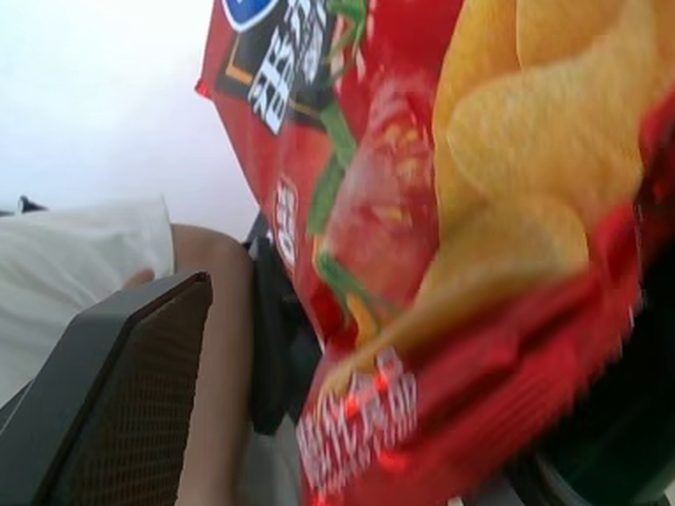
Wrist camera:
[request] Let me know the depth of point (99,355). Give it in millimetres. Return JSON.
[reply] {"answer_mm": 73}
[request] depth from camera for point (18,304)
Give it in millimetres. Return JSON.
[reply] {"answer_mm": 685}
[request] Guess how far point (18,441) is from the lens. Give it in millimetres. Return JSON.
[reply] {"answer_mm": 64}
